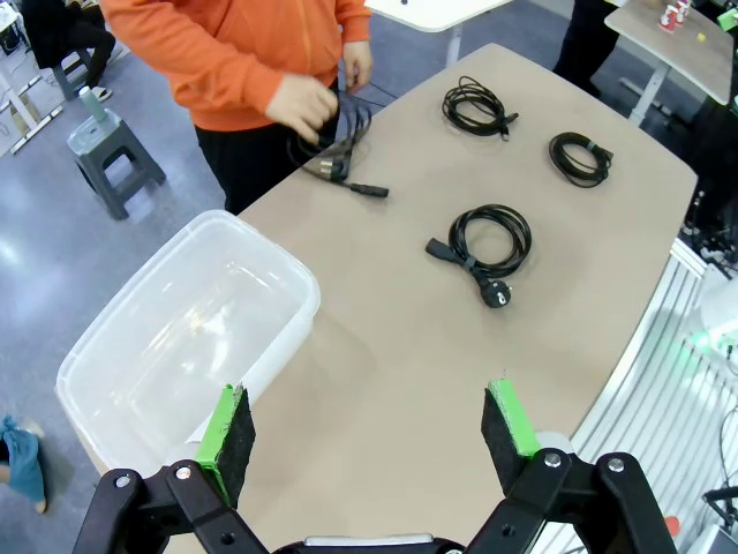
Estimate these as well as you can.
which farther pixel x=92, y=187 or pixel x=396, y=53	pixel x=396, y=53
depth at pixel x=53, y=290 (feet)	5.3
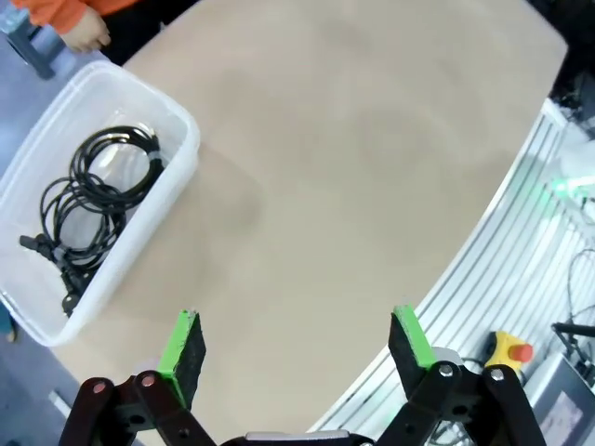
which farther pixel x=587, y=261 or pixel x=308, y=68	pixel x=587, y=261
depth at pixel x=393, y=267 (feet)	1.5
